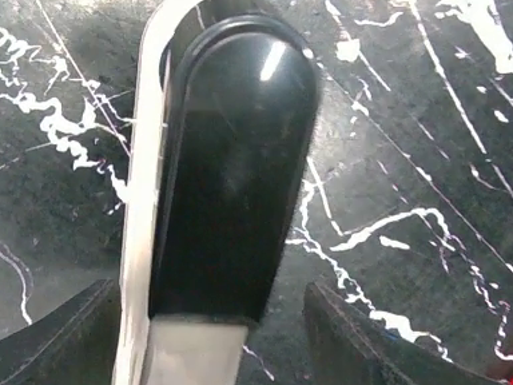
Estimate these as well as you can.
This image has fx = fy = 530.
[request] Sideways, where's the stapler at x=221, y=211 compared to the fingertips (cm)? If something is missing from the image, reply "skip".
[reply] Maybe 0.3 cm right.
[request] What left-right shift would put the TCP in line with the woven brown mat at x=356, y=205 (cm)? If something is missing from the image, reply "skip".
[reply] skip
